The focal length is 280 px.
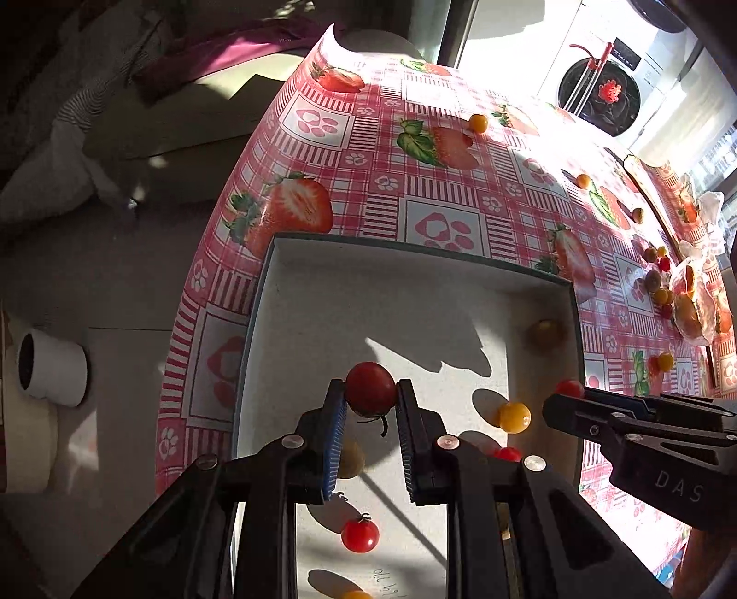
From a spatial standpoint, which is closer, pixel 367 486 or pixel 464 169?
pixel 367 486

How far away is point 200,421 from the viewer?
0.138 metres

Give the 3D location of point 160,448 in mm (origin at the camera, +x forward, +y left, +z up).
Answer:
(103, 107, -68)

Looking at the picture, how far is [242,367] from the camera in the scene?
13.5 cm

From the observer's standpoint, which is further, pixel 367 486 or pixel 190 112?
pixel 190 112

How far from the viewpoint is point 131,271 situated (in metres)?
0.771

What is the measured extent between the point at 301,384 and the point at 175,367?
76 mm

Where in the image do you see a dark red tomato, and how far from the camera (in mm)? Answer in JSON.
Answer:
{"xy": [369, 387], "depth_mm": 111}

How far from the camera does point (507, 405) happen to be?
163 mm

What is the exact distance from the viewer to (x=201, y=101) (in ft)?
1.399

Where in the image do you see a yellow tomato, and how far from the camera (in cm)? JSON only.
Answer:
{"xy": [515, 417], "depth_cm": 15.5}

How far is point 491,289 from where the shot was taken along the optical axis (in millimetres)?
197

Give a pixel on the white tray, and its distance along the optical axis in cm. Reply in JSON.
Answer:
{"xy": [413, 294], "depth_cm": 19.2}

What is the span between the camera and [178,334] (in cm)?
12.6

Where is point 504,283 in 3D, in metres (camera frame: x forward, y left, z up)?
(0.188, -0.096, 0.022)

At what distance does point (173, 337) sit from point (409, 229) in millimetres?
180

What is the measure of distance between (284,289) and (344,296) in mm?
40

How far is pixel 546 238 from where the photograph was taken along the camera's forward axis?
229 mm

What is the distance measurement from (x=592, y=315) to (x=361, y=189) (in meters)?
0.239

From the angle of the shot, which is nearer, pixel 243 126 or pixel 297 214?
pixel 297 214
